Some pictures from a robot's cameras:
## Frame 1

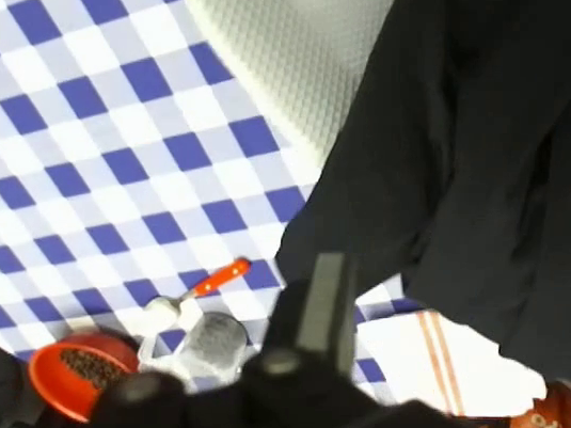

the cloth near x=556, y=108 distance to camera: 331 millimetres
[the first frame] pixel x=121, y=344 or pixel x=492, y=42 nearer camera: pixel x=492, y=42
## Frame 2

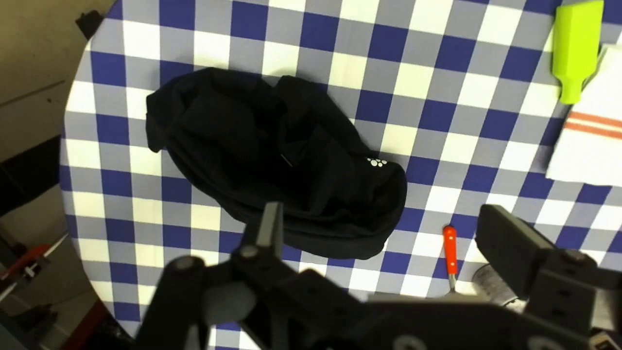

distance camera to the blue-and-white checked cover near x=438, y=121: 498 millimetres
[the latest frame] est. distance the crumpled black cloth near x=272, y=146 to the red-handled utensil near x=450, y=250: 334 millimetres
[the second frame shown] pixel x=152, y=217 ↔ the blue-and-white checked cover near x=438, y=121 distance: 444 millimetres
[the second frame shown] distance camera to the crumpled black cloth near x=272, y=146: 439 millimetres
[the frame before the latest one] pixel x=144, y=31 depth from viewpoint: 770 millimetres
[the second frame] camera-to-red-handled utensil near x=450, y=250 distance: 565 millimetres
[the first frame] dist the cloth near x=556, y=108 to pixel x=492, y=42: 43 millimetres
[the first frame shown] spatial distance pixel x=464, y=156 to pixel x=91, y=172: 634 millimetres
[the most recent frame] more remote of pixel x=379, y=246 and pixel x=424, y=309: pixel x=379, y=246
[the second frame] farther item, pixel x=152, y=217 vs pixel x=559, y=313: pixel x=152, y=217
